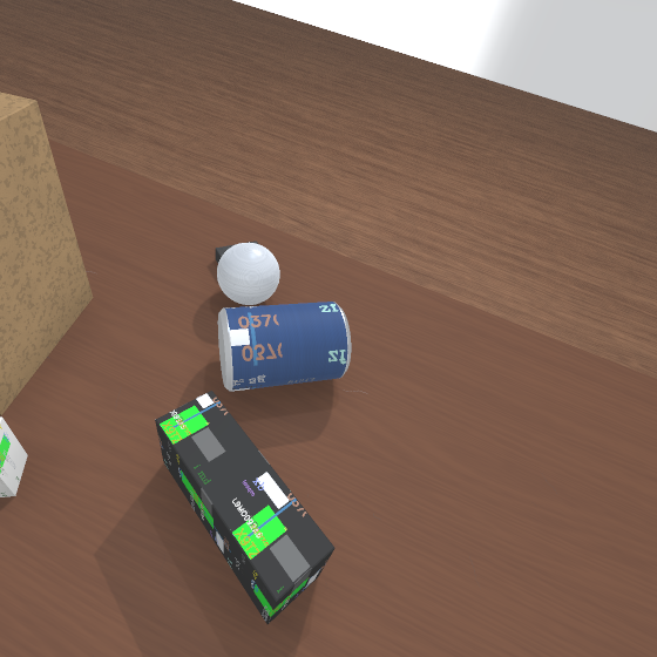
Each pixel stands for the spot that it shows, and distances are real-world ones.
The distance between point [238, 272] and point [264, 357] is 12 cm.
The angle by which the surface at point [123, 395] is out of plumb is 90°.
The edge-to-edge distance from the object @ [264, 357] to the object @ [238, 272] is 4 cm.
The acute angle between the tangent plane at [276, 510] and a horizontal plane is 0°.
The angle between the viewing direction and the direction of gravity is 45°.
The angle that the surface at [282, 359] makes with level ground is 61°.
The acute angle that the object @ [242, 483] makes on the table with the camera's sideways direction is 48°.
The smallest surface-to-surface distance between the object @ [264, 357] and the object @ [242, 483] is 3 cm.
